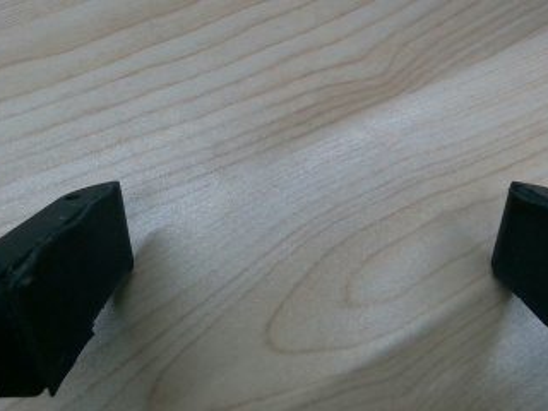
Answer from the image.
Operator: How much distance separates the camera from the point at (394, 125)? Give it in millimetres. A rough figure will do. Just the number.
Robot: 115
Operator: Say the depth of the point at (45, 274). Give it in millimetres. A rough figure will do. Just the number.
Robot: 61
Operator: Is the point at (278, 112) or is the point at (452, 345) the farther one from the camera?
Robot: point at (278, 112)
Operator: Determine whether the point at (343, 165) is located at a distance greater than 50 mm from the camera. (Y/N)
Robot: Y
